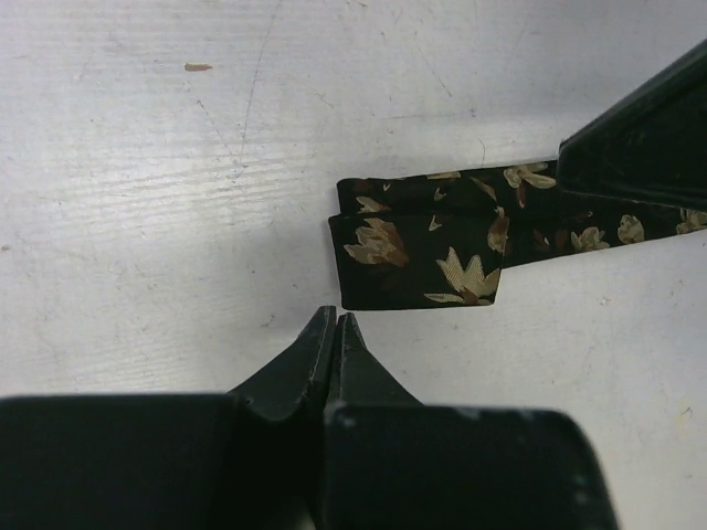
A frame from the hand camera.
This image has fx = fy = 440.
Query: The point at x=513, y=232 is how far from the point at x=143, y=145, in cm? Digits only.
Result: 20
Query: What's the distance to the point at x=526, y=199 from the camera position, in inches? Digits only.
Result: 9
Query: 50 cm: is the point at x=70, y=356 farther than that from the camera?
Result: No.
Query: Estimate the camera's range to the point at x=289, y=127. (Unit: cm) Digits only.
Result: 22
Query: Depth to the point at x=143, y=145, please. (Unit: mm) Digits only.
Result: 208
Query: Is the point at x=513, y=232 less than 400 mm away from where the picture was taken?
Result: Yes.
